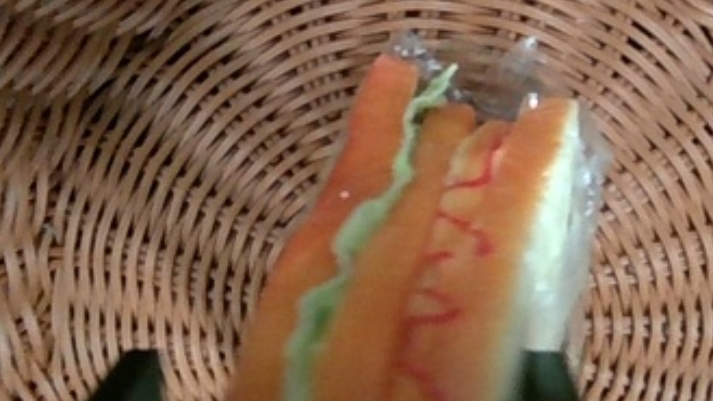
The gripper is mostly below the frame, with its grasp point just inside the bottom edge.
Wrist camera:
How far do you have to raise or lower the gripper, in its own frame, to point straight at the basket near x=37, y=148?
3 centimeters up
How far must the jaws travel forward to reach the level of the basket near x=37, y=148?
7 centimeters
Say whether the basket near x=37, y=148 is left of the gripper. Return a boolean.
true
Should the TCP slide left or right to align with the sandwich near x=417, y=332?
right
